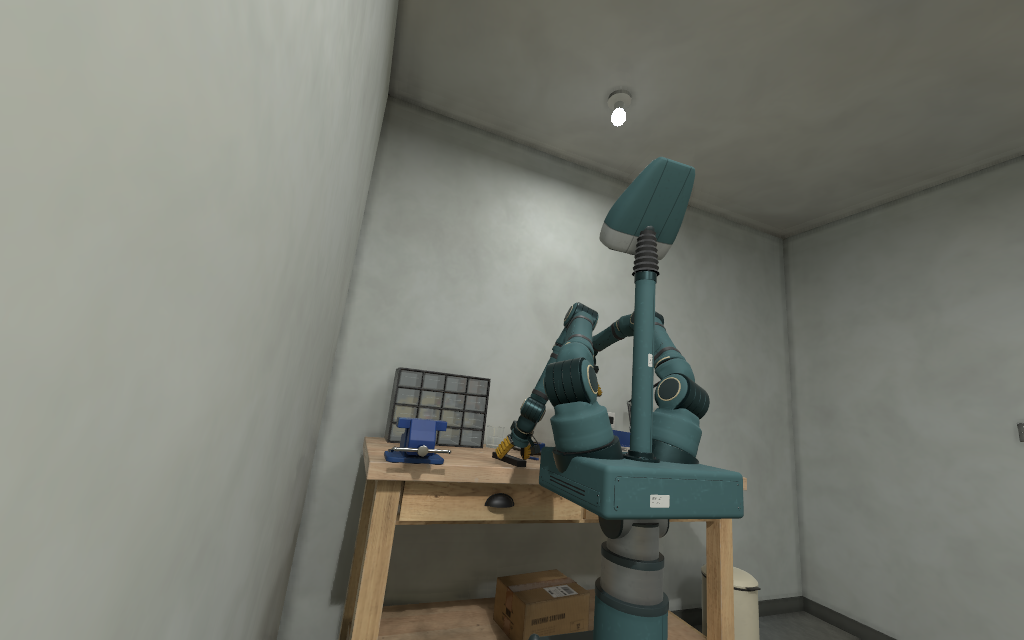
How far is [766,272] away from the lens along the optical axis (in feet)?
9.344

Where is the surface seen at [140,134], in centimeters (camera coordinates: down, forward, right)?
(-8.2, 17.0, -16.5)

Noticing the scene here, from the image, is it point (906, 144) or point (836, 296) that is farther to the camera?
point (836, 296)

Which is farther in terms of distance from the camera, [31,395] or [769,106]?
[769,106]

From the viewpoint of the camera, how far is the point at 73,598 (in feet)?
0.604

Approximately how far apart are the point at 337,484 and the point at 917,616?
2960mm

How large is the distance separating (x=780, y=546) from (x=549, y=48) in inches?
123.75

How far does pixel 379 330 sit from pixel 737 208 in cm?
247.3

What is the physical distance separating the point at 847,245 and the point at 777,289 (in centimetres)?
48.1

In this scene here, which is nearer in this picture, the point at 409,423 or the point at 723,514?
the point at 723,514

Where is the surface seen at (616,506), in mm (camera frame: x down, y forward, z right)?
(361, 741, 203)

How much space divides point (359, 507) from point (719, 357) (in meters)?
2.274

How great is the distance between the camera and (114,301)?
0.173m

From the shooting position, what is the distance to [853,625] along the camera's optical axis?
218.6 cm

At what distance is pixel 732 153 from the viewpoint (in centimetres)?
211.4

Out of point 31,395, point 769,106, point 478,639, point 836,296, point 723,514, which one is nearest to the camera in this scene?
point 31,395

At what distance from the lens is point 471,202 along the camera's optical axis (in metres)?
2.031

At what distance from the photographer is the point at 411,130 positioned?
1.971m

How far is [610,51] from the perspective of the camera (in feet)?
5.239

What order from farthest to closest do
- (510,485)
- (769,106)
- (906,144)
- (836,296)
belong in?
(836,296), (906,144), (769,106), (510,485)

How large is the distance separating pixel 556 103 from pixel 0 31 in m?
2.081

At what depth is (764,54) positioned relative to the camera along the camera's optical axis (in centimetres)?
154.1

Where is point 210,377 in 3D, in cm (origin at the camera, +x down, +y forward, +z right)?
(4.6, 30.4, -23.9)
